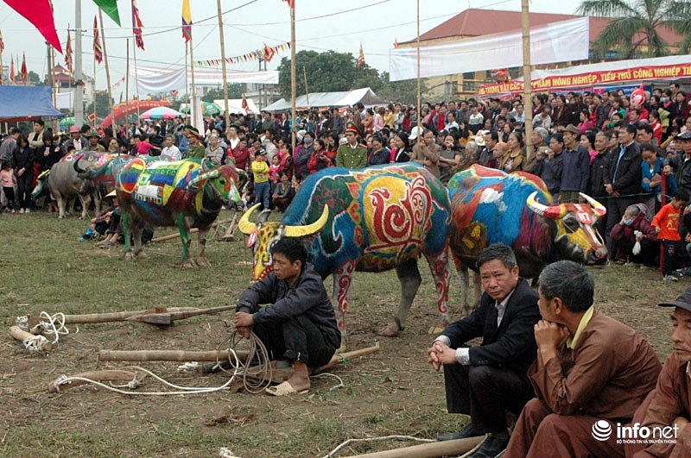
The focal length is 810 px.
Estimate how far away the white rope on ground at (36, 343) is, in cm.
724.2
